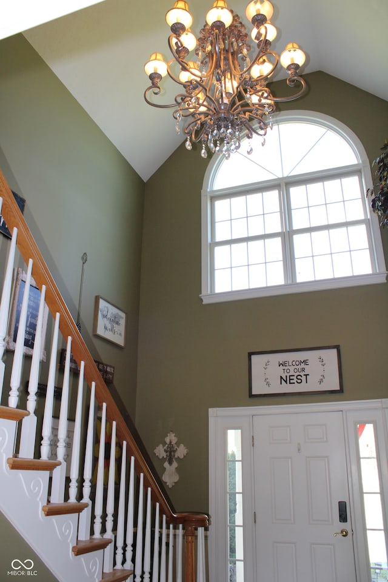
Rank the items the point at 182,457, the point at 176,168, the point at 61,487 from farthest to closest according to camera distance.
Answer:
the point at 176,168 > the point at 182,457 > the point at 61,487

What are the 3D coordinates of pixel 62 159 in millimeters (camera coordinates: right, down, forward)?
(-1300, -1294, 4848)

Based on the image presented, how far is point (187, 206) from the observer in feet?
21.0

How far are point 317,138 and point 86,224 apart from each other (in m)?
3.08

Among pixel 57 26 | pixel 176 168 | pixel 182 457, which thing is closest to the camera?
pixel 57 26

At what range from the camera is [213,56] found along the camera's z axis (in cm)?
368

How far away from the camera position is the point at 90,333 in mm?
4996

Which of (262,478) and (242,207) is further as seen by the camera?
(242,207)

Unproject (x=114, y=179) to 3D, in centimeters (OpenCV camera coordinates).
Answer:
(-96, -133, 590)

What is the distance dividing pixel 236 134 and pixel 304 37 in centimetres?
270

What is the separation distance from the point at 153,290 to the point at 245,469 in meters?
2.40

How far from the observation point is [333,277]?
17.9 feet

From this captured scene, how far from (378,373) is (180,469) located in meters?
2.31

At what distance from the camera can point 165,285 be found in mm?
6160

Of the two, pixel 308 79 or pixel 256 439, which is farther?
pixel 308 79

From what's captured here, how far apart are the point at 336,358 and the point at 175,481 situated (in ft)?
7.06

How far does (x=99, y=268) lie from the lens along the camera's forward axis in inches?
211

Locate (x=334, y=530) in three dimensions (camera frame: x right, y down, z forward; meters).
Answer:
(1.33, 2.26, 4.62)

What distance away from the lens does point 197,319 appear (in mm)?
5832

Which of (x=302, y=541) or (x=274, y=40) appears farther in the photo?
(x=274, y=40)

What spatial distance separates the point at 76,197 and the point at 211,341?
218 centimetres

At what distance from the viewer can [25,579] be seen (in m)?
2.34

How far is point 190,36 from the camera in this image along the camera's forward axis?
3619mm
